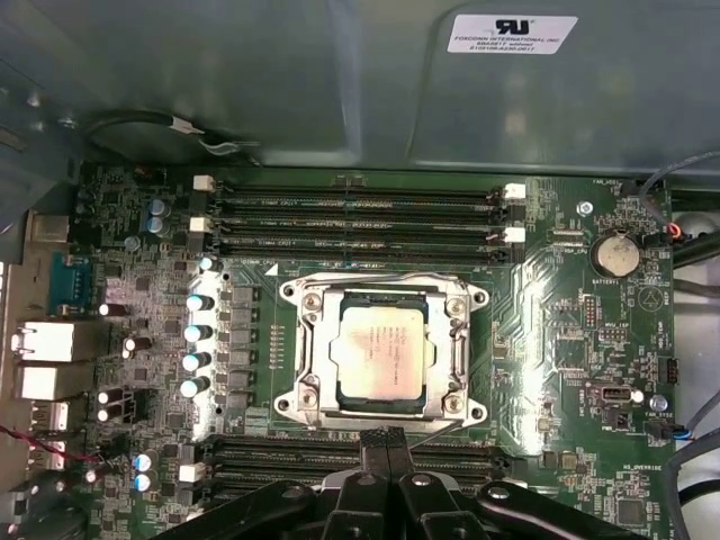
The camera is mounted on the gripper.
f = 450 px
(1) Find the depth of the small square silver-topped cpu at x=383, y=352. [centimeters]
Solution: Its depth is about 21.1 cm.
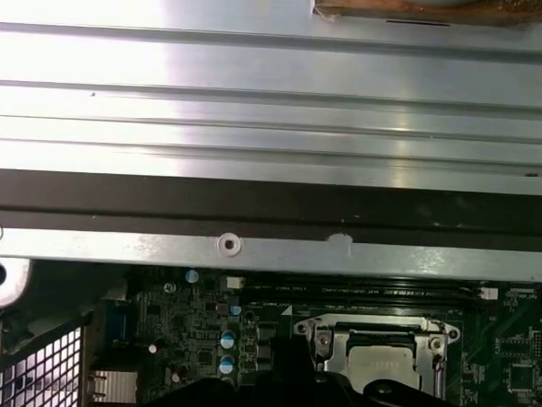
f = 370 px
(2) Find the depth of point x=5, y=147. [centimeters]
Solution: Its depth is about 24.7 cm.
